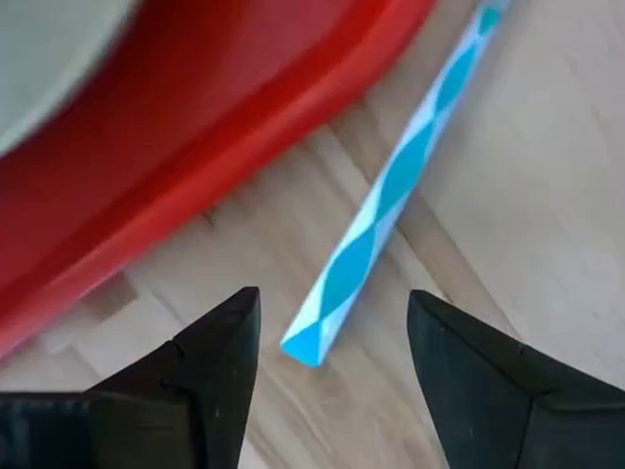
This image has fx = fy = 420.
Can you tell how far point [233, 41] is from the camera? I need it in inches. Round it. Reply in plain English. The depth of point [233, 41] is 6 inches.
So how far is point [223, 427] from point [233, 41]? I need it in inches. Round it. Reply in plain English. The distance of point [223, 427] from point [233, 41] is about 5 inches.
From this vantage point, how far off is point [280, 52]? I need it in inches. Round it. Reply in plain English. Along the camera's viewing axis, point [280, 52] is 6 inches out.
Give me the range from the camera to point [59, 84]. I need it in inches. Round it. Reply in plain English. Point [59, 84] lies at roughly 5 inches from the camera.
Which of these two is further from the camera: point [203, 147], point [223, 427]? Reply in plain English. For point [203, 147] versus point [223, 427], the deeper object is point [203, 147].
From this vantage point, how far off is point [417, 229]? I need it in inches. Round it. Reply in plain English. Point [417, 229] lies at roughly 6 inches from the camera.
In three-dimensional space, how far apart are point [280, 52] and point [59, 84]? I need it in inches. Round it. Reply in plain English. A string stretched from point [280, 52] to point [59, 84] would measure 3 inches.
